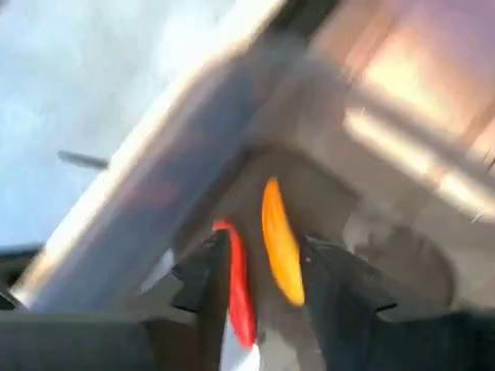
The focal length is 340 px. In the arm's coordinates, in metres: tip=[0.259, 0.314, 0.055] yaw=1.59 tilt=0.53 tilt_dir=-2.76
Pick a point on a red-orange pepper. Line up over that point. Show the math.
Red-orange pepper: pixel (241, 313)
Where the gripper would land: (281, 243)
Error right in the image ≈ -0.020 m
Error up in the image ≈ -0.034 m
Image right, in the arm's axes = (cos(yaw), sin(yaw)) = (cos(1.59), sin(1.59)) = (-0.019, 1.000)
Image up, in the arm's axes = (-sin(yaw), cos(yaw)) = (-1.000, -0.019)
Move = error right × image right + error up × image up = -0.020 × (-0.019, 1.000) + (-0.034) × (-1.000, -0.019) = (0.034, -0.019) m
New position = tip + move = (0.259, 0.314) + (0.034, -0.019) = (0.293, 0.295) m
Length of the move = √(0.034² + (-0.019)²) = 0.039 m
Lined up to begin with (within 0.02 m)? 0.039 ≥ 0.02, so no
